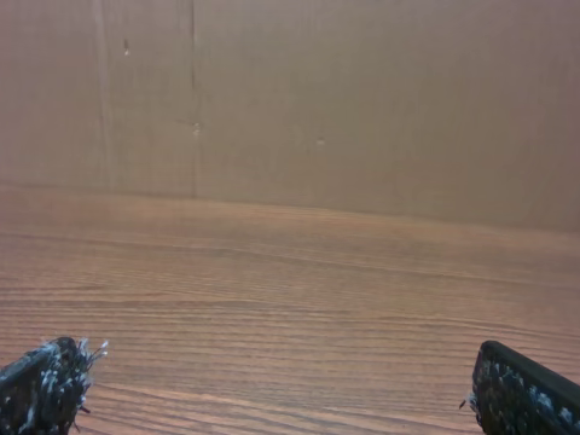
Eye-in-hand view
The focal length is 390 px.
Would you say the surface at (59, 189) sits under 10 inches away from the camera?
no

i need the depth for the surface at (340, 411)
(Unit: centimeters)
29.8 centimeters

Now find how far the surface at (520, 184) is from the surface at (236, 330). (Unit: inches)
19.5 inches

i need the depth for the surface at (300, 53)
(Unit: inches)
21.6 inches

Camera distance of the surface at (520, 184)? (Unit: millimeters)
605 millimeters

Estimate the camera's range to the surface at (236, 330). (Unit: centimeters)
37.1 centimeters

